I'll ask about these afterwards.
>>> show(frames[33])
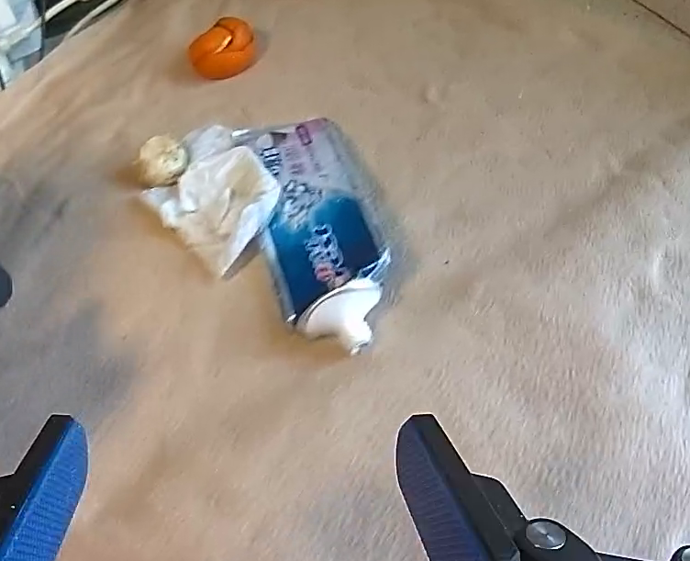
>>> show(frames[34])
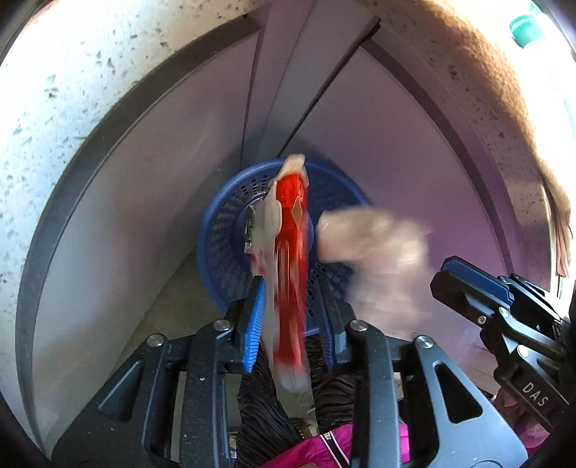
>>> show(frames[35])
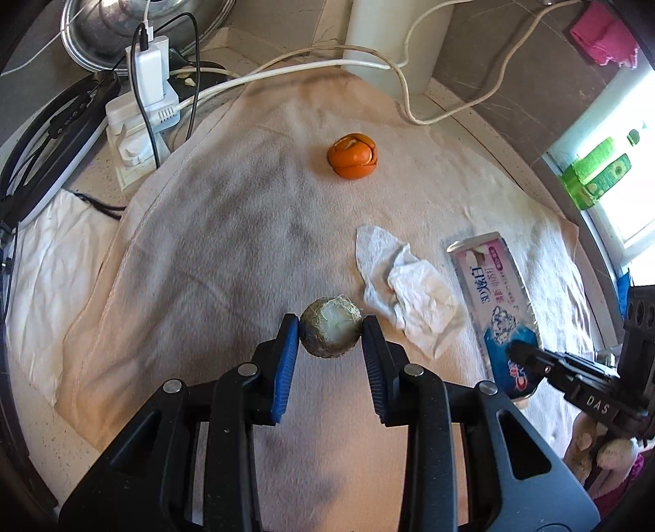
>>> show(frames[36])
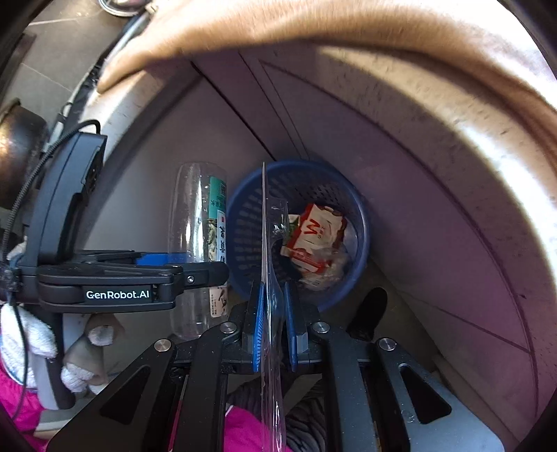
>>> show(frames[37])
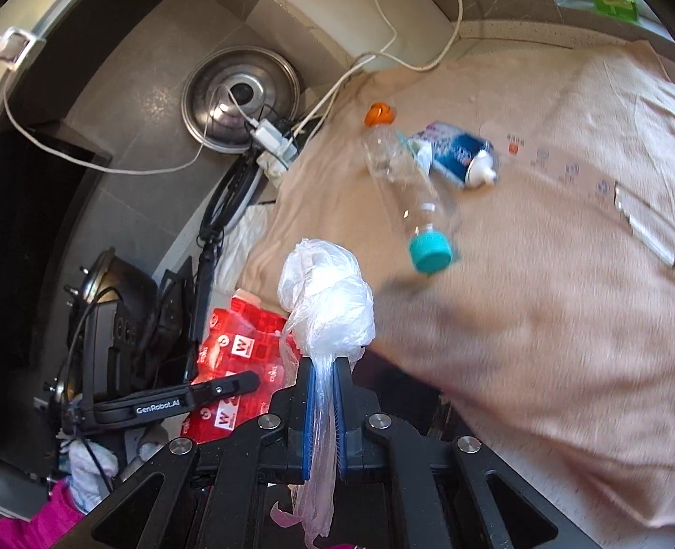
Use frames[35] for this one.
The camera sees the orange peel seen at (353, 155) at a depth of 216 millimetres.
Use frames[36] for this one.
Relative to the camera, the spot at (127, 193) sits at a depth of 238 millimetres.
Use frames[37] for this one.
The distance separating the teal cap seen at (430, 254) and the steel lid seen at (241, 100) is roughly 614 millimetres.
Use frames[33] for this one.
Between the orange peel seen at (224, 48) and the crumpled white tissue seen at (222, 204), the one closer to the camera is the crumpled white tissue.
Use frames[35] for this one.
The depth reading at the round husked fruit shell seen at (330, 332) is 107 millimetres.
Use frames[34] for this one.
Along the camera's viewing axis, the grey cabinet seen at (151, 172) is 156 millimetres out.
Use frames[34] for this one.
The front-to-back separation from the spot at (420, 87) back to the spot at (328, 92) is 88 millimetres.
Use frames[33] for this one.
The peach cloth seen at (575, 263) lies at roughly 247 millimetres from the camera.
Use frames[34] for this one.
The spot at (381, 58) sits 114 millimetres from the camera.
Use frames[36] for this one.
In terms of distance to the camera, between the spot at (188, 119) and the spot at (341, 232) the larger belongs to the spot at (341, 232).
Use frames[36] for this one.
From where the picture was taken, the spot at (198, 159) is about 281 millimetres away.
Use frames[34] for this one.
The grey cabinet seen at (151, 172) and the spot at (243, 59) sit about 120 millimetres from each other.
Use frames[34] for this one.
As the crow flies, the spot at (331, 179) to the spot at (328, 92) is 115 millimetres.
